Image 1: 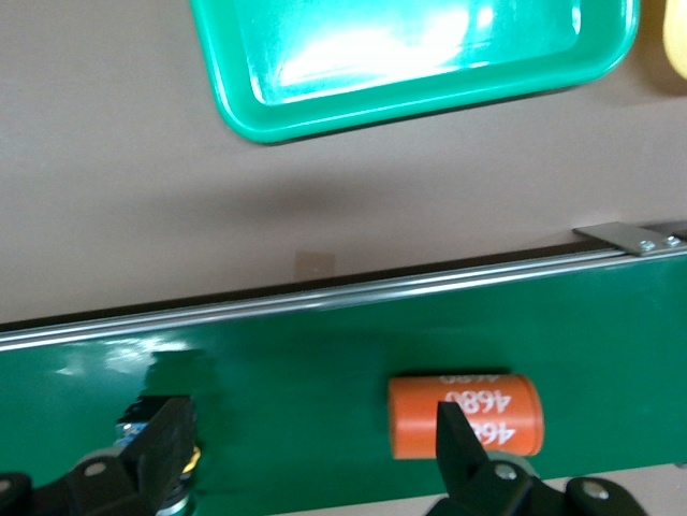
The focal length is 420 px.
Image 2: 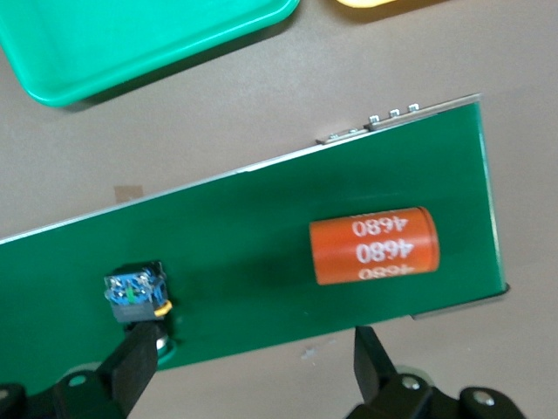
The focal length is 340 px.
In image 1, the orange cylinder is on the right.
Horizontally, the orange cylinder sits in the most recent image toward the right.
